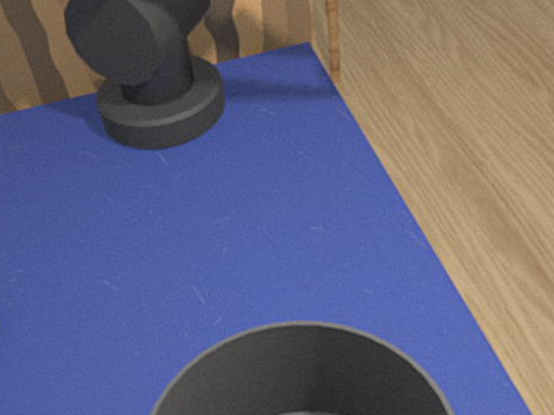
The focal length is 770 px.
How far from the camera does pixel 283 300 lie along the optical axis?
0.601m

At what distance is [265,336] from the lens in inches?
18.35

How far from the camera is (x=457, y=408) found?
0.518m

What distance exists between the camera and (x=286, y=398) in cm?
51.0

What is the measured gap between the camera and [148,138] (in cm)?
74.5

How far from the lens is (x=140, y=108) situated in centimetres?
75.1

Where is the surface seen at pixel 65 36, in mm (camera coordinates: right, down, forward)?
(-223, -180, 814)

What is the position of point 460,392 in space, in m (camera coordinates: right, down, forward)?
(0.124, 0.126, 0.527)

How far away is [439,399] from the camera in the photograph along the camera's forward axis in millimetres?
418

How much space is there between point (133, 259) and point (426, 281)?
241mm

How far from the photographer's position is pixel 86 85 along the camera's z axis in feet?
2.810

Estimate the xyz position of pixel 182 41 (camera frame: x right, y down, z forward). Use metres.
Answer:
(-0.090, -0.156, 0.732)

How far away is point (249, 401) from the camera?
1.642ft
